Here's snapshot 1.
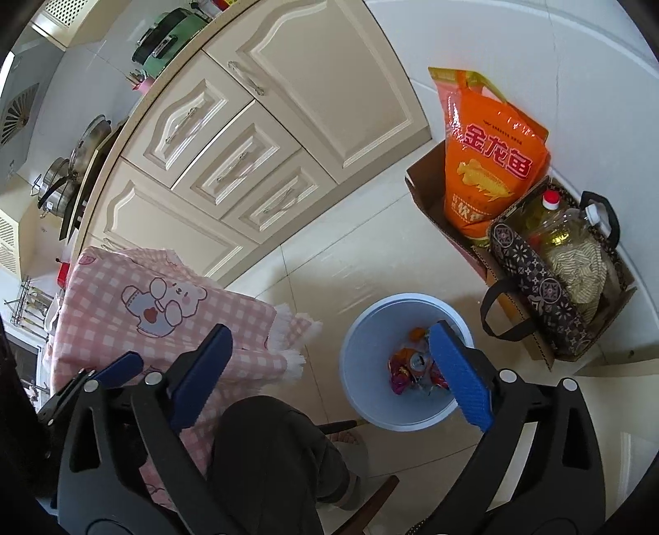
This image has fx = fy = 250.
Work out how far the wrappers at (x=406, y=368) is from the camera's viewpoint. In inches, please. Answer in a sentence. In camera coordinates, the wrappers at (x=406, y=368) have a depth of 21.6 inches.
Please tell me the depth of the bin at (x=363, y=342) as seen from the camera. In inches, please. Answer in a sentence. In this image, the depth of the bin at (x=363, y=342) is roughly 19.2 inches.
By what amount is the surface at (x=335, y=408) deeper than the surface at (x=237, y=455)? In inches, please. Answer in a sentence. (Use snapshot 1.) The difference in camera distance, the surface at (x=335, y=408) minus the surface at (x=237, y=455), is 18.3 inches.
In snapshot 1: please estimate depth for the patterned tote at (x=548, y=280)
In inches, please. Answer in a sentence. The z-distance from the camera to the patterned tote at (x=548, y=280) is 10.7 inches.
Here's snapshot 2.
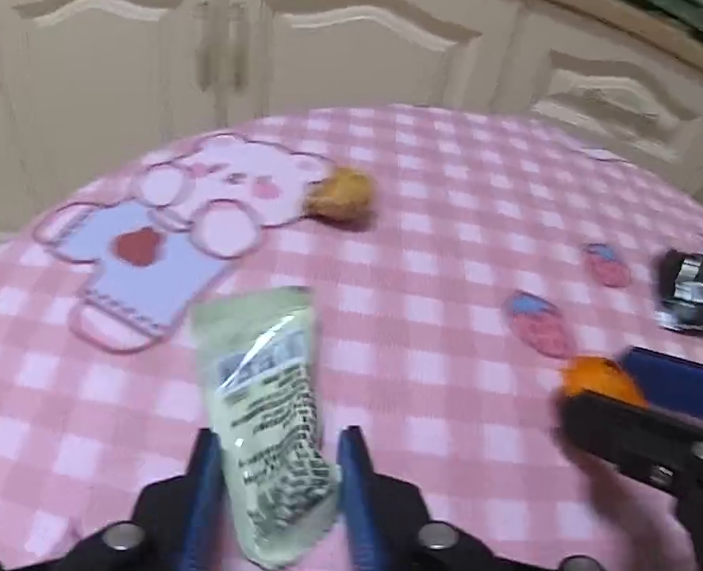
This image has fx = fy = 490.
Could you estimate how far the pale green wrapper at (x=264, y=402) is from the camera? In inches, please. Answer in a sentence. The distance from the camera to the pale green wrapper at (x=264, y=402) is 4.9 inches.
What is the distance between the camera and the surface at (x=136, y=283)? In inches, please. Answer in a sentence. The range from the camera to the surface at (x=136, y=283) is 6.1 inches.
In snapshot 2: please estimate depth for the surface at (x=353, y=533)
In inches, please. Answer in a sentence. The range from the camera to the surface at (x=353, y=533) is 3.8 inches.
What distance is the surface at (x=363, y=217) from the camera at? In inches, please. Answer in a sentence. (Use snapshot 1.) Looking through the camera, the surface at (x=363, y=217) is about 35.8 inches away.
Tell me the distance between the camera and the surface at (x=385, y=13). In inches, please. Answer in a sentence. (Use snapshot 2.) The distance from the camera to the surface at (x=385, y=13) comes out to 23.1 inches.
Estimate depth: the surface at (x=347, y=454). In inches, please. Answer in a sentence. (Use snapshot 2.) Judging by eye, the surface at (x=347, y=454) is 4.5 inches from the camera.
